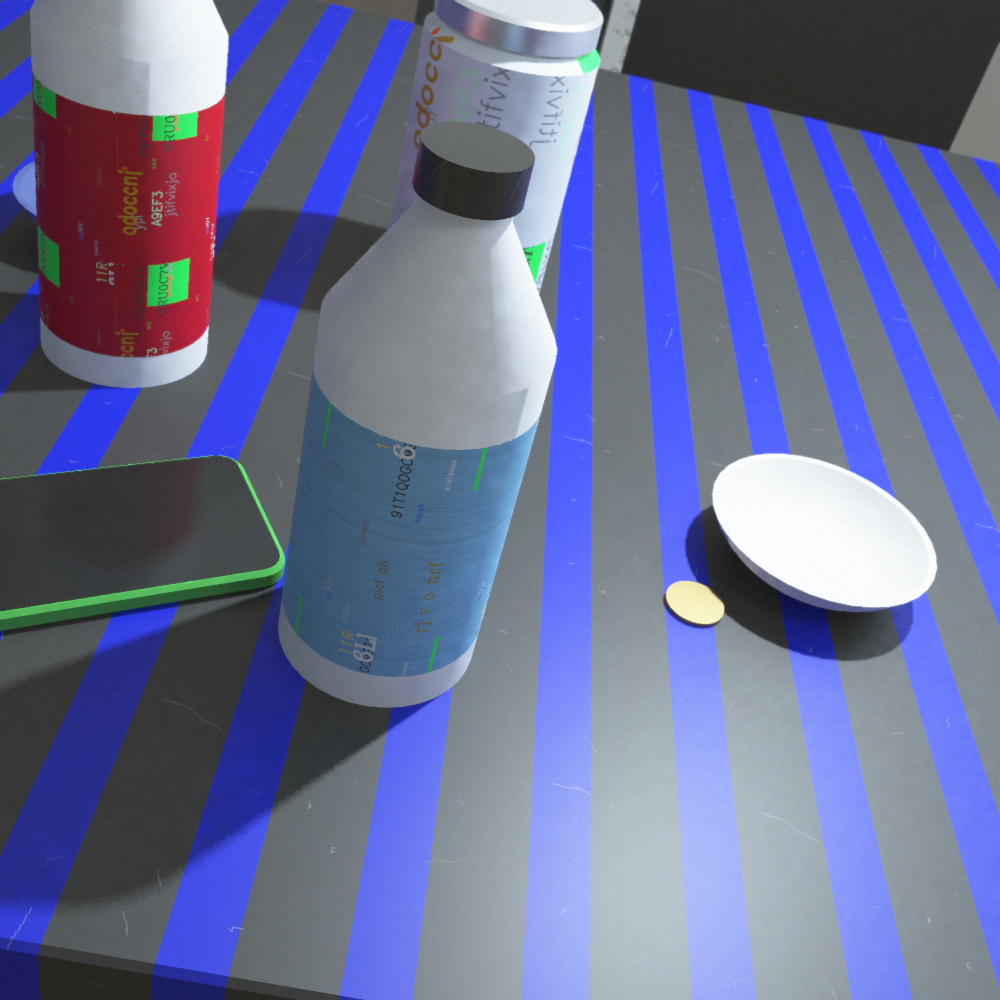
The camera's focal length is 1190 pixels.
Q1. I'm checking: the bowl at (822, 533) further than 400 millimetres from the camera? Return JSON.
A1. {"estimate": true}

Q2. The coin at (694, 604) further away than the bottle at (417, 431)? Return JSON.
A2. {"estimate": true}

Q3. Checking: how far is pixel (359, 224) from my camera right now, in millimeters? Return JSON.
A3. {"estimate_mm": 647}

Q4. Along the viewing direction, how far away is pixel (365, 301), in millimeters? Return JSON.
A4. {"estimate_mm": 315}

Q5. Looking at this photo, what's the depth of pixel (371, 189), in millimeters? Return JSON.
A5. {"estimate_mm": 684}

